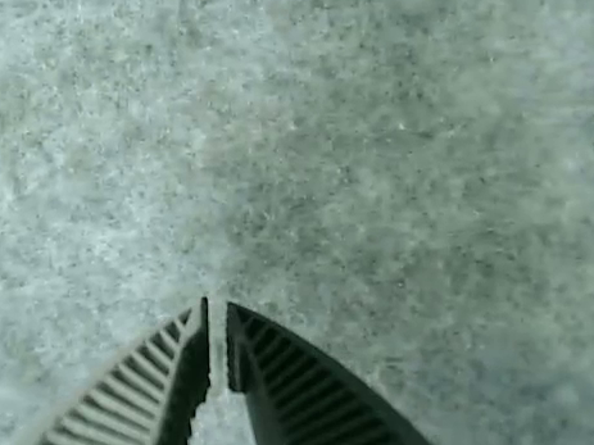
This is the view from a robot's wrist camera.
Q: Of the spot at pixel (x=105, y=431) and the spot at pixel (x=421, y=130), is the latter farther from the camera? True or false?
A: True
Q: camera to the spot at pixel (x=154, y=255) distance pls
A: Approx. 0.154 meters
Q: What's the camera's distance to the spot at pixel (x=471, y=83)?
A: Approx. 0.152 meters
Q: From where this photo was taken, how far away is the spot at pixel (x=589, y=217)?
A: Approx. 0.150 meters
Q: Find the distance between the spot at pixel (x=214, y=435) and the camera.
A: Approx. 0.152 meters
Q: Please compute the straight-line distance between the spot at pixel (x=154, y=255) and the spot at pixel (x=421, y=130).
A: Approx. 0.078 meters
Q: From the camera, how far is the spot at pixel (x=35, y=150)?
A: Approx. 0.156 meters
